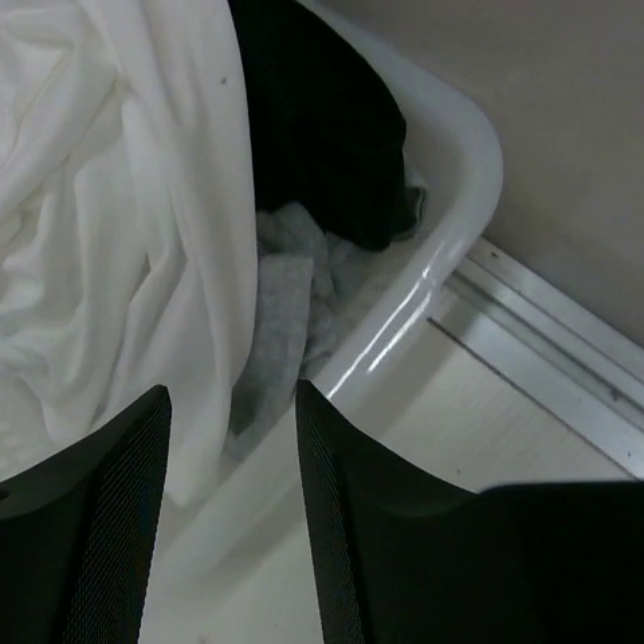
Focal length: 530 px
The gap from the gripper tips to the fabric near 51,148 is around 10.7 cm.
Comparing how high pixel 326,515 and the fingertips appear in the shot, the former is lower.
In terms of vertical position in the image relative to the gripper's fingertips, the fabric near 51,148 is further up.
